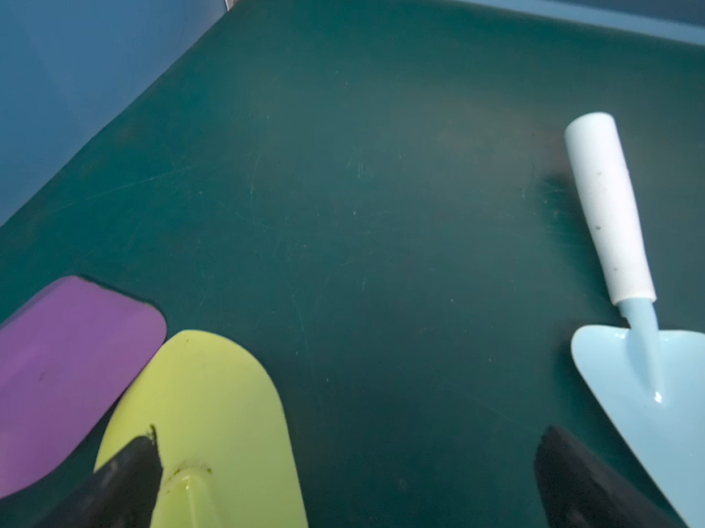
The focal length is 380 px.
Query: After rotating the image 360 degrees, does the blue shovel located at (x=679, y=415) appear to the left of the yellow-green shovel located at (x=208, y=402)?
A. no
B. yes
Result: A
Query: After rotating the image 180 degrees, does the purple shovel located at (x=33, y=372) appear to the left of the blue shovel located at (x=679, y=415)?
A. no
B. yes
Result: A
Query: In a left-right mirrored copy of the photo, which side of the yellow-green shovel located at (x=208, y=402) is the purple shovel located at (x=33, y=372) on, right or left?
A. left
B. right
Result: B
